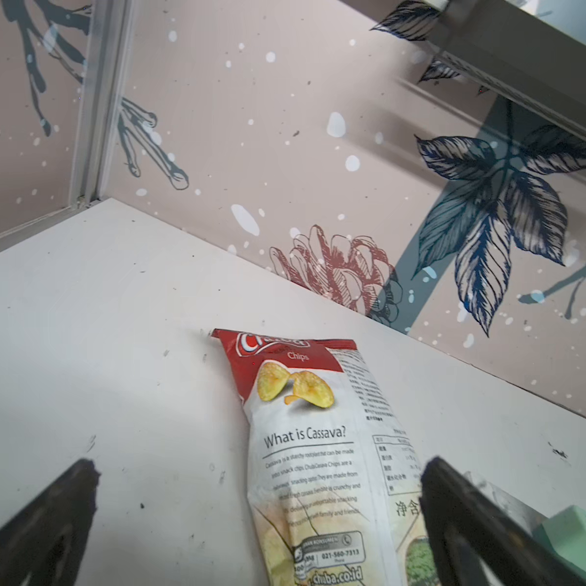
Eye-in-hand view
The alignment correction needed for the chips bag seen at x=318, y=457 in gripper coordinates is 0.045 metres right and 0.119 metres down.
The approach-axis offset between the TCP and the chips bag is 0.096 metres.
